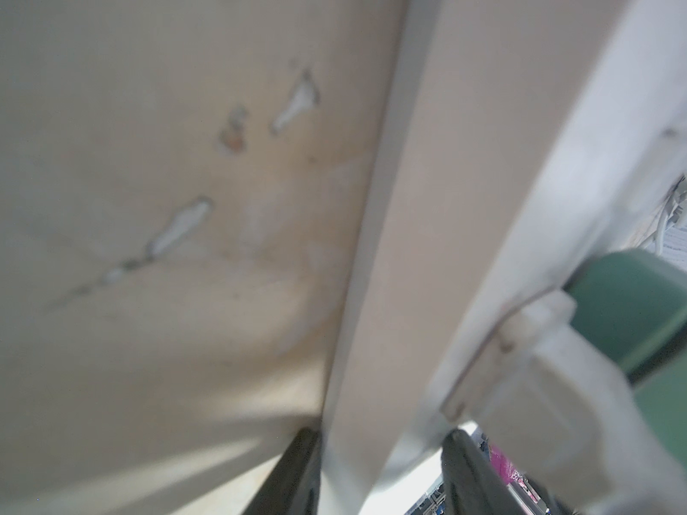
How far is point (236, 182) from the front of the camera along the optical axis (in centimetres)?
4.1

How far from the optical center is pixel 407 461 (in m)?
0.077

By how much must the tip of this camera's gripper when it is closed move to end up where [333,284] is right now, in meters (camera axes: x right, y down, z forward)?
(-0.010, -0.047, -0.034)

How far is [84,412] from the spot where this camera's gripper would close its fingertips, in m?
0.073

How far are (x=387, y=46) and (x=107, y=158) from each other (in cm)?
3.8

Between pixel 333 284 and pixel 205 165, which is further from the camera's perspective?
pixel 333 284

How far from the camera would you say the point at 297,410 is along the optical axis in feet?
0.263

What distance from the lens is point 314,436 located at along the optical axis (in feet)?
0.280

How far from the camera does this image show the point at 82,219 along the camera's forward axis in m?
0.037

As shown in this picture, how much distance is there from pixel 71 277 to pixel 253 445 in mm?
61

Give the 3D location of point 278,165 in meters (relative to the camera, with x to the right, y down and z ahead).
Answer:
(-0.009, -0.012, 0.042)

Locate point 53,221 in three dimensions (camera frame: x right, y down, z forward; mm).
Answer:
(-34, -4, 37)

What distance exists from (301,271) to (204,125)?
2.6 cm

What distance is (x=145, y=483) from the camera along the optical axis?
6.4 cm

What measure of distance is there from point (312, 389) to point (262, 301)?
0.037 m

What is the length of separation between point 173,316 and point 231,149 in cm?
2.6

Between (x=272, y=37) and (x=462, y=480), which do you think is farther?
(x=462, y=480)

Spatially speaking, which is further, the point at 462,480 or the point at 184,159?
the point at 462,480

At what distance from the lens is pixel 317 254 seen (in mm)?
53

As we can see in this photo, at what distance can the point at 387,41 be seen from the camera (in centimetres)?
4.1

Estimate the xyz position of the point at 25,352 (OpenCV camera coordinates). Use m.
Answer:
(-0.041, 0.012, 0.041)

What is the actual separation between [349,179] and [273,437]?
7.1 cm

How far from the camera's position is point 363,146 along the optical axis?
0.046 m

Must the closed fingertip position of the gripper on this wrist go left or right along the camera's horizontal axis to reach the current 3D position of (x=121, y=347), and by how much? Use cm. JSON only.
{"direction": "left", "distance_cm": 4.1}
